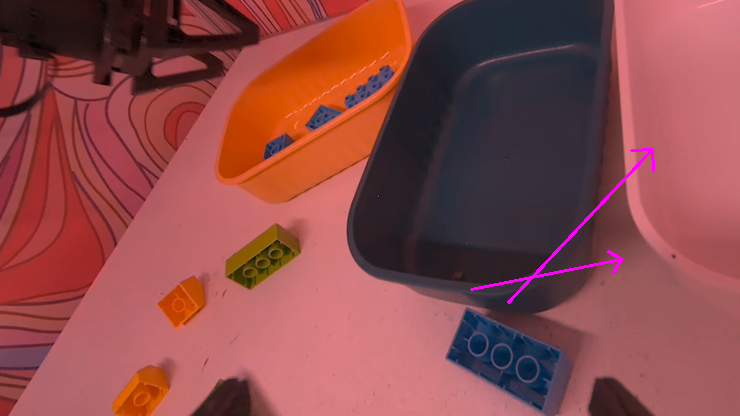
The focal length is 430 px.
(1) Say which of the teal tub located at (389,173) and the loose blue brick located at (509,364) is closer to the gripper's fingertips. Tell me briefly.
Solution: Nearer: the loose blue brick
